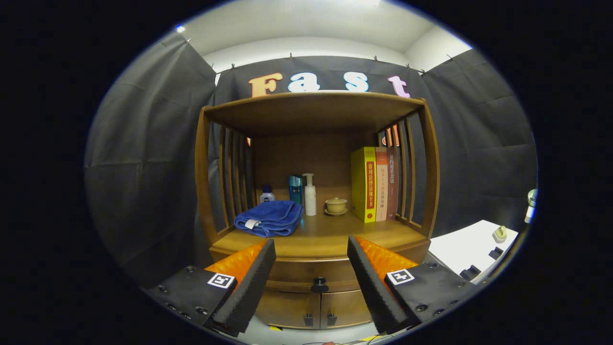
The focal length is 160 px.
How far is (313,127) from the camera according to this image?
56.4cm

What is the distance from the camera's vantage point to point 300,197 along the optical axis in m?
0.61

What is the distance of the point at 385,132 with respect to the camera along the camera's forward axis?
55.4cm

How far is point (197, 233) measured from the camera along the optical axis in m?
0.75

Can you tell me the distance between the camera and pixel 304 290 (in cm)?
28.5

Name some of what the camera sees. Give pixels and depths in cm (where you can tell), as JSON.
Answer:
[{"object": "wooden cabinet", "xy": [316, 239], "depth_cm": 38.3}, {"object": "folded blue towel", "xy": [268, 218], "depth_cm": 42.5}, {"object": "lidded cup", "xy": [336, 206], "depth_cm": 56.8}, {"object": "white table", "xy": [471, 251]}, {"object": "white pump bottle", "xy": [310, 194], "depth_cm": 61.5}, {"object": "dark round knob", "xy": [319, 286], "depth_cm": 26.9}]

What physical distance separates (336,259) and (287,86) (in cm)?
106.6

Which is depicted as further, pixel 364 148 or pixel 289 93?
pixel 364 148

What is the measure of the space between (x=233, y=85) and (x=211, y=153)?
1.984 feet

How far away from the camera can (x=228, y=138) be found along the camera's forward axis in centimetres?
46.7

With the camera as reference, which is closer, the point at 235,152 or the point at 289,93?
the point at 289,93

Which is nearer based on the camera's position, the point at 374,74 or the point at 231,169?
the point at 231,169

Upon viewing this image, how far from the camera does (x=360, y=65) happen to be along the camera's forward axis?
816 millimetres

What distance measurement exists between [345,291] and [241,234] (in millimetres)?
343

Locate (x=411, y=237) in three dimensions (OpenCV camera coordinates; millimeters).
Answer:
(260, 175, 320)

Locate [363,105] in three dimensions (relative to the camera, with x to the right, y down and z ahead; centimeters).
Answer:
(14.2, -22.7, 36.5)

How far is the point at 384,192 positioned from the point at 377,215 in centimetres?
9.2

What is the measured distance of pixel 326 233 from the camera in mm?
423
